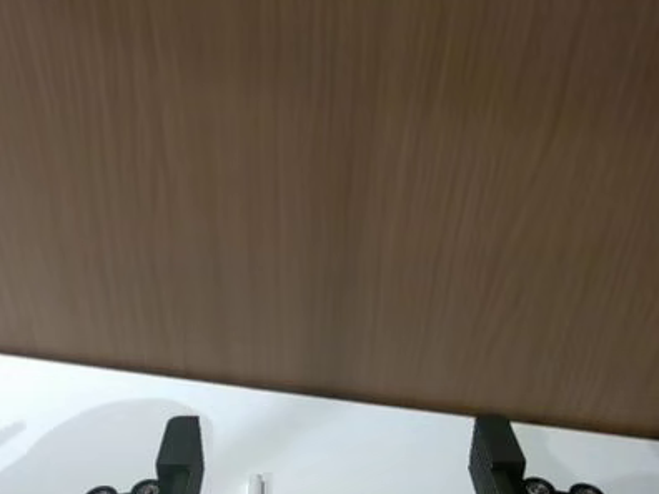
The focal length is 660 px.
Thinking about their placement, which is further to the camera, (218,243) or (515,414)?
(515,414)

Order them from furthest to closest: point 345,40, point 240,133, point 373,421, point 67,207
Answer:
point 373,421, point 67,207, point 240,133, point 345,40

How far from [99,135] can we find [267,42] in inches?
4.10

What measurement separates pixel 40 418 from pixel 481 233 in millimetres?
283

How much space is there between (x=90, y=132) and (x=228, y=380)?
0.180 m

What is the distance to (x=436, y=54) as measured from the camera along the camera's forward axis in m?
0.300

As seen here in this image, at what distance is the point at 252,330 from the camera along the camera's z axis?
40.0 centimetres

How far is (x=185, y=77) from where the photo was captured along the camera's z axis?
31.9 cm

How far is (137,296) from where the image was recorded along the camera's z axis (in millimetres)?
396

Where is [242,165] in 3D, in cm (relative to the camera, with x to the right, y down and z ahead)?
(-4.5, -4.2, 34.0)

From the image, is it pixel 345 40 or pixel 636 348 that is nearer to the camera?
pixel 345 40

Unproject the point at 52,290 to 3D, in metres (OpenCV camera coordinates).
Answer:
(-0.175, 0.027, 0.402)

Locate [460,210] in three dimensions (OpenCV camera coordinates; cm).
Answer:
(6.6, -1.8, 34.0)

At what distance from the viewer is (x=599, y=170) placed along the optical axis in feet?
1.047

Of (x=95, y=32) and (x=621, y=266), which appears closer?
(x=95, y=32)

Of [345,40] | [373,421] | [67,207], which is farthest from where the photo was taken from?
[373,421]

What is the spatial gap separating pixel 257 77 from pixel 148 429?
217 mm

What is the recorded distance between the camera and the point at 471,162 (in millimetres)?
325

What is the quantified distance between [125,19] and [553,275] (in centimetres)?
25.0

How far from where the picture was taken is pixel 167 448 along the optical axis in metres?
0.152

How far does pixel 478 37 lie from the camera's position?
0.964ft

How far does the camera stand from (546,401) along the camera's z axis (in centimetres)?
40.2

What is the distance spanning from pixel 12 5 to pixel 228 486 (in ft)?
0.881
